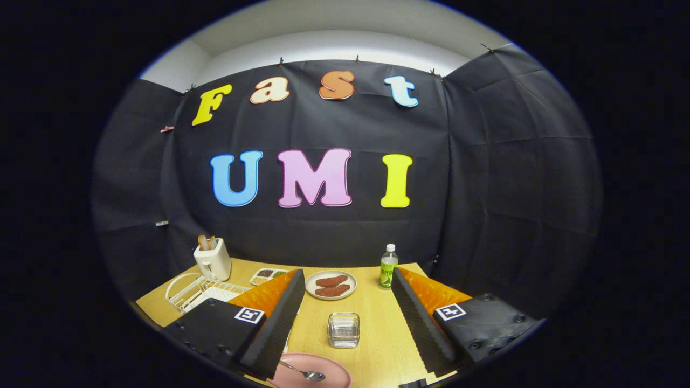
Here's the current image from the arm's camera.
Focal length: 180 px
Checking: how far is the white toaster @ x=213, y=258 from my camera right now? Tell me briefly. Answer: Roughly 50.4 cm.
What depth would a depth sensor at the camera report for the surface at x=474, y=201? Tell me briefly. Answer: About 74.3 cm.
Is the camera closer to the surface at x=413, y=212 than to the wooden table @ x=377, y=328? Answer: No
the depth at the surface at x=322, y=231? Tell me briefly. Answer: 84.0 cm or so.
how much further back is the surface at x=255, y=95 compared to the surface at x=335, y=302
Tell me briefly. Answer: 20.6 cm behind.
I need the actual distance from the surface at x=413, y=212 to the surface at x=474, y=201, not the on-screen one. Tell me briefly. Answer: 34.7 cm
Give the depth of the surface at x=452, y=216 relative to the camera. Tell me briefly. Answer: I'd estimate 89.2 cm.
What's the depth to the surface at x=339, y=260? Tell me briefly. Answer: About 86.4 cm from the camera.
